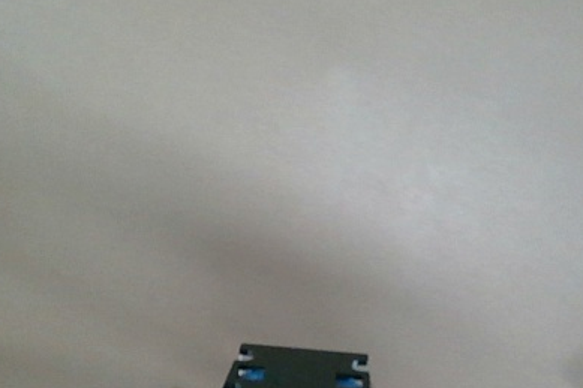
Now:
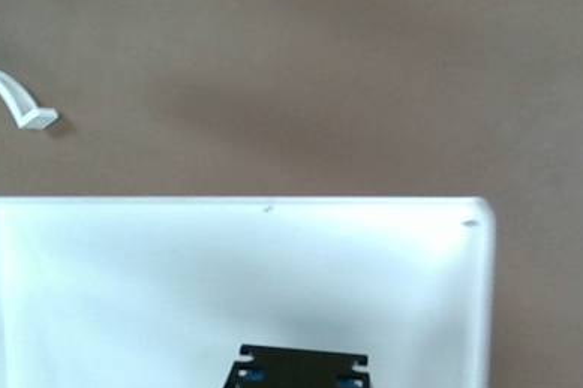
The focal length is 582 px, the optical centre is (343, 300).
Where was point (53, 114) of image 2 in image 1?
out of view
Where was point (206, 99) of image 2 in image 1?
out of view
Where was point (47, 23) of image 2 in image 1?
out of view
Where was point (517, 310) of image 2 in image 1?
out of view
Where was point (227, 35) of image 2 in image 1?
out of view
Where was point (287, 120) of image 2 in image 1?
out of view
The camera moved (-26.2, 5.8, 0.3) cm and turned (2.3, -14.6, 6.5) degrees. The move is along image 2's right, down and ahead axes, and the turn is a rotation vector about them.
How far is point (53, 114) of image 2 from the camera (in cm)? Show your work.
Same point in image 1: out of view, so can't triangulate
Estimated depth ≈ 52.0 cm
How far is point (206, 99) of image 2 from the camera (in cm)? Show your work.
Same point in image 1: out of view, so can't triangulate
Estimated depth ≈ 48.7 cm
